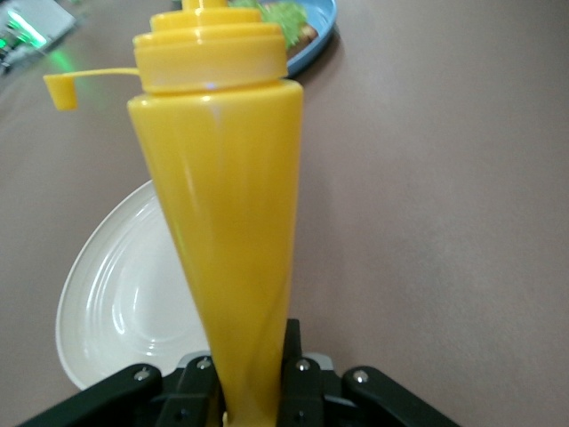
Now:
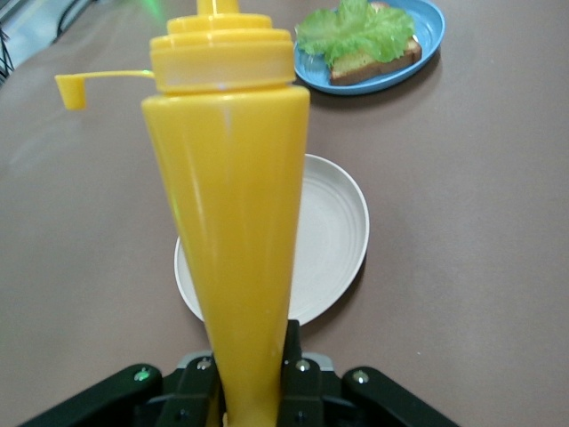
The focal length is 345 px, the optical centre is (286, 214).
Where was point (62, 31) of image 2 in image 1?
out of view
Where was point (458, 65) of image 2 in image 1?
[359, 40]
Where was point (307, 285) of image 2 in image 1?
hidden
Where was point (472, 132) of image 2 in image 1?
[384, 96]
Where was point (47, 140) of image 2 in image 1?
out of view
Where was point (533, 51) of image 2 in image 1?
[430, 10]
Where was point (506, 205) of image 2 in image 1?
[436, 160]
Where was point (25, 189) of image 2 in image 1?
out of view
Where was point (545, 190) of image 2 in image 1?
[475, 134]
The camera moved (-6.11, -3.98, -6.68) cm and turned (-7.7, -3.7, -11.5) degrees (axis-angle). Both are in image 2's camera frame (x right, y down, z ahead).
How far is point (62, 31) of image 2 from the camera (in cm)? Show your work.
Match in image 1: out of view, so can't triangulate
Estimated depth ≈ 90.4 cm
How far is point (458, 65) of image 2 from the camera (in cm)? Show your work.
Match in image 1: (359, 40)
Lens distortion: small
Without the rotation = (359, 40) rotated by (7.7, 3.7, 11.5) degrees = (431, -4)
Shift in y = -4 − 65 = -69 px
Pixels from centre = -4 − 214 = -218 px
Depth = (focal length × move down − pixels from centre × move ahead) / shift = (345 × (-3.98) − (-218) × (-6.68)) / (-69) = (-1373.1 − 1456.24) / (-69) = -2829.34 / (-69) = 41.0 cm
